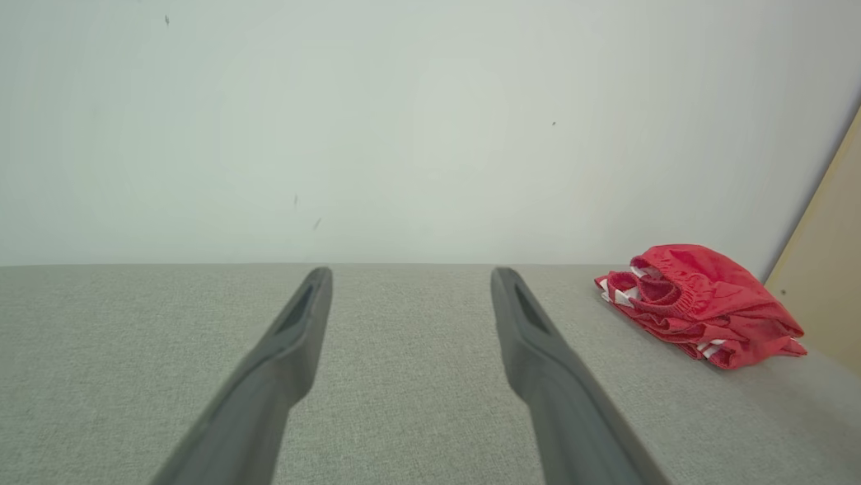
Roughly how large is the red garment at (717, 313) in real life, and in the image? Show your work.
Physical span ≈ 20.1 cm
Endpoints: (633, 259), (780, 354)
Apparent span = √((780 - 633)² + (354 - 259)²) = 175 px
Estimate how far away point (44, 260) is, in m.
0.48
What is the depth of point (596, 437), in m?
0.06
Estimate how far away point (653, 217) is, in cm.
82.0
